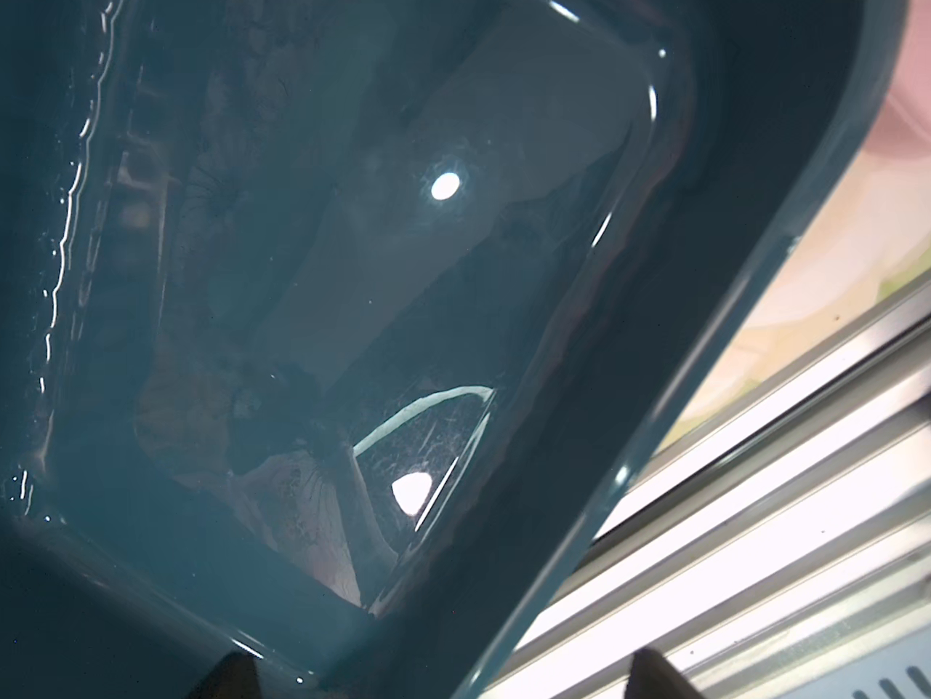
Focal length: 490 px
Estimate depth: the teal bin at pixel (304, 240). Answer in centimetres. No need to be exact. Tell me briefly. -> Somewhere near 19 centimetres.
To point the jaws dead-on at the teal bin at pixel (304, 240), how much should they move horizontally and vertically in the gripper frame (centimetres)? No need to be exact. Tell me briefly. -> Just 5 centimetres to the left and 5 centimetres up.
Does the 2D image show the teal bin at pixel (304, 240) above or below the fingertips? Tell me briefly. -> The teal bin at pixel (304, 240) appears above the fingertips in the 2D image.
